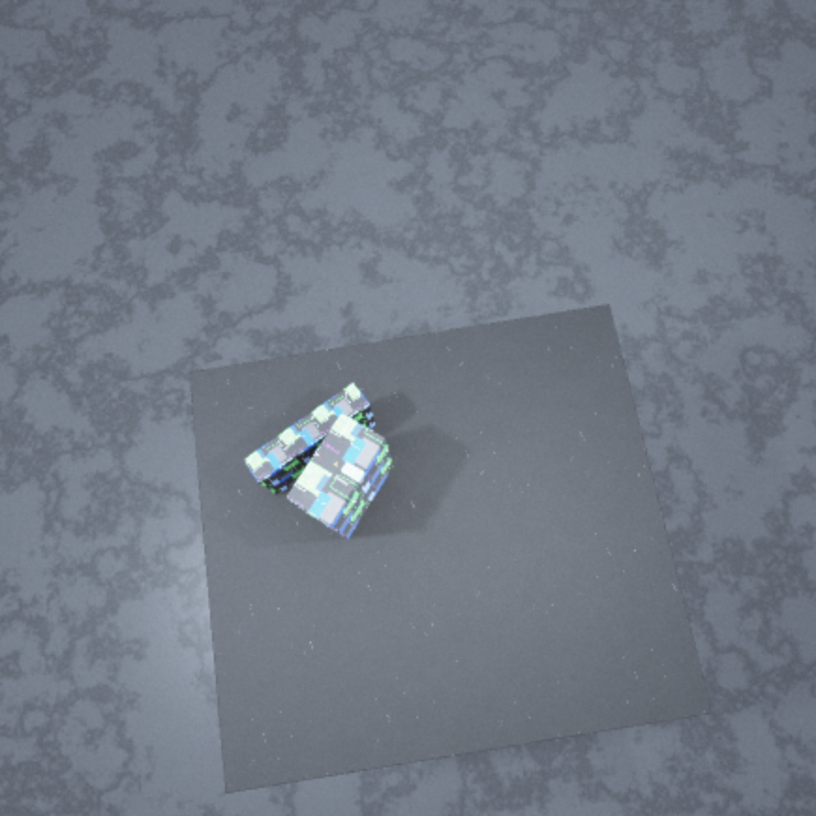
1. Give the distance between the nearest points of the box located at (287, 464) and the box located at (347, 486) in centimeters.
roughly 1.0 cm
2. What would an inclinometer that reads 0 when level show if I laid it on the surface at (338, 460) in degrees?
roughly 0°
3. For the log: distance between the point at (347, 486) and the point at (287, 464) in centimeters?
roughly 13.6 cm
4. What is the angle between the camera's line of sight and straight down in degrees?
roughly 17°
